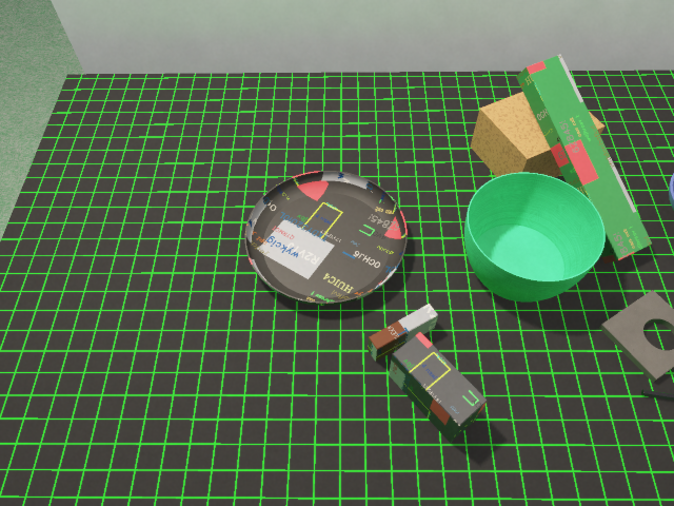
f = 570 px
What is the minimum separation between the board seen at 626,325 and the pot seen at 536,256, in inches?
2.1

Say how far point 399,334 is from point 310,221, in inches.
7.7

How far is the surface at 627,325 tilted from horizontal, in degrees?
0

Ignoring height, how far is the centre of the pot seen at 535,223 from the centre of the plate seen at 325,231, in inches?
9.0

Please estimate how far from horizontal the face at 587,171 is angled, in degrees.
27

